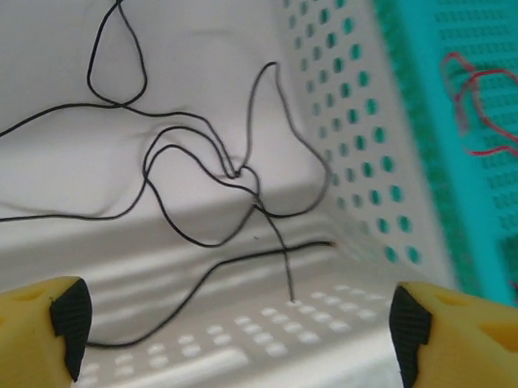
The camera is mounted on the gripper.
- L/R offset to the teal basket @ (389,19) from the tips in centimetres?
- 6.6 centimetres right, more or less.
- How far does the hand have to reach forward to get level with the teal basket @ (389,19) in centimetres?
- About 10.9 centimetres along the axis.
